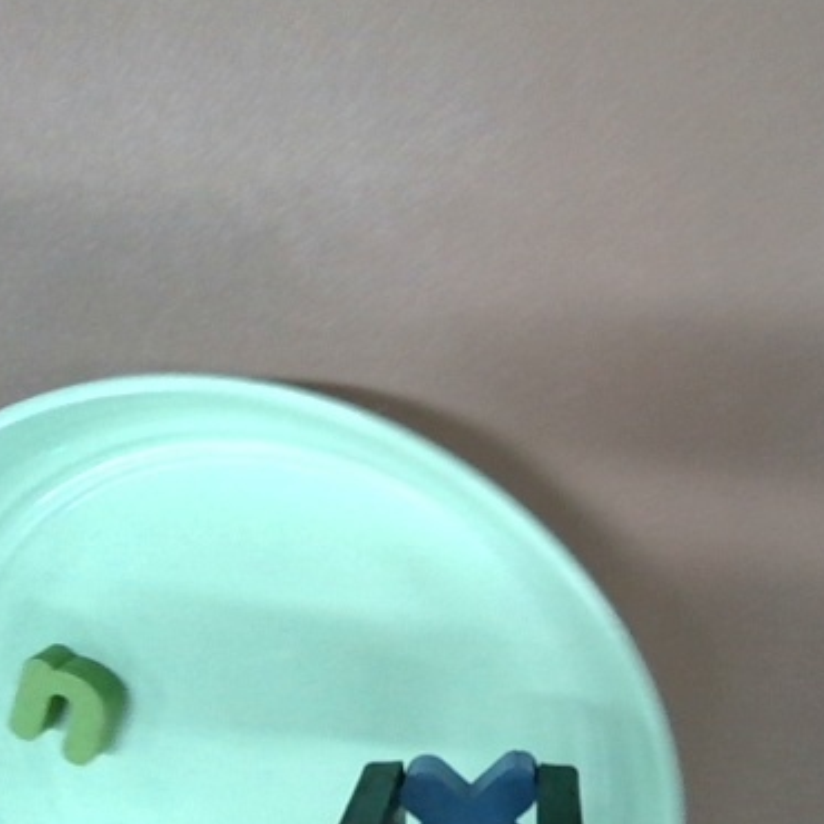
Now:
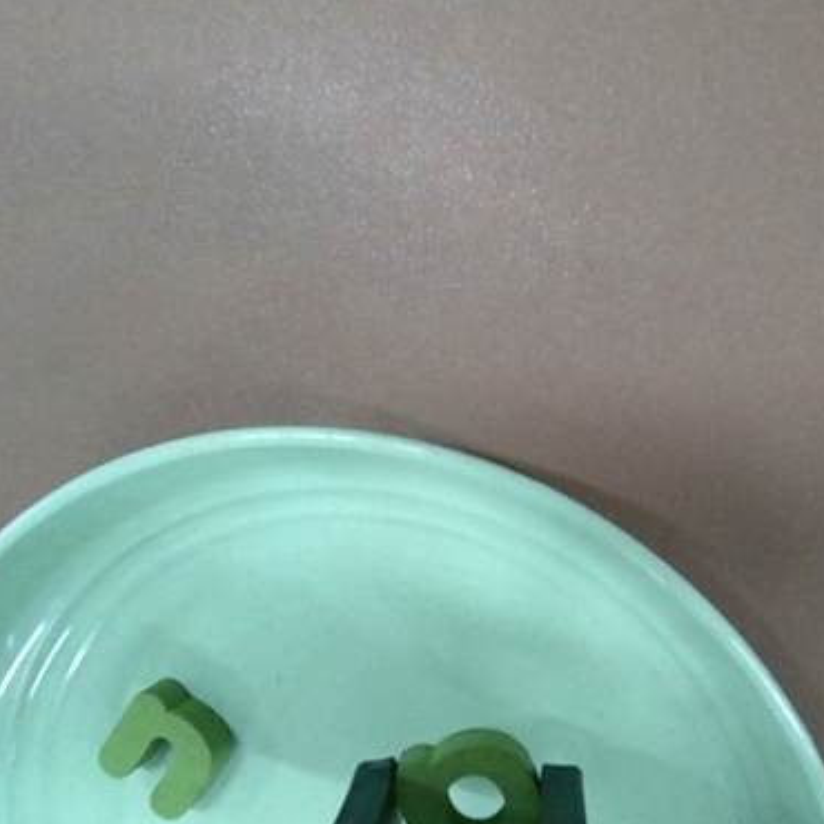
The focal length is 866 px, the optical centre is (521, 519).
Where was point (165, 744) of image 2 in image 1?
[62, 700]
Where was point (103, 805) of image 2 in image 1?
[24, 761]
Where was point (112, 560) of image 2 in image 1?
out of view
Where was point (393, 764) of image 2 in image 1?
on the gripper
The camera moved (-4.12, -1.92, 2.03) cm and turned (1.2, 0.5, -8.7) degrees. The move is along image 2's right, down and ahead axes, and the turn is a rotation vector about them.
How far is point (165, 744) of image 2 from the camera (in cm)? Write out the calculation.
Match in image 1: (62, 700)
Lens distortion: small
With the camera's turn undone = (62, 700) rotated by (-1.2, -0.5, 8.7) degrees = (27, 647)
Parallax in x = 27 - 165 = -138 px
Pixels from centre = 27 - 521 = -494 px
Depth = (focal length * move right - pixels from centre * move ahead) / parallax = (866 * (-4.12) - (-494) * 2.03) / (-138) = (-3567.92 - (-1002.82)) / (-138) = -2565.1 / (-138) = 18.6 cm
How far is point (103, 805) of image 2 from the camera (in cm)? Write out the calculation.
Match in image 1: (24, 761)
Lens distortion: small
With the camera's turn undone = (24, 761) rotated by (-1.2, -0.5, 8.7) degrees = (-21, 702)
Parallax in x = -21 - 103 = -124 px
Pixels from centre = -21 - 521 = -542 px
Depth = (focal length * move right - pixels from centre * move ahead) / parallax = (866 * (-4.12) - (-542) * 2.03) / (-124) = (-3567.92 - (-1100.26)) / (-124) = -2467.66 / (-124) = 19.9 cm
